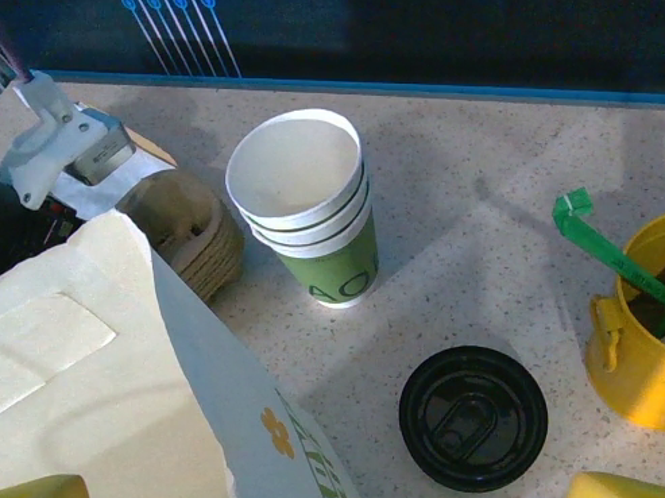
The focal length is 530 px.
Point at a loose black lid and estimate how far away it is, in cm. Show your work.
Location: (472, 417)
Opposite edges: (440, 351), (507, 485)
Size in the image = √((507 − 440)² + (485 − 351)²) = 150 px
True size ≈ 9.1 cm
Distance from the camera = focal length × true size ÷ size in the image = 530 × 9.1 ÷ 150 = 32.2 cm
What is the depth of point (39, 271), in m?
0.18
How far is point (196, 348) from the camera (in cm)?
16.4
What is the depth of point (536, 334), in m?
0.38
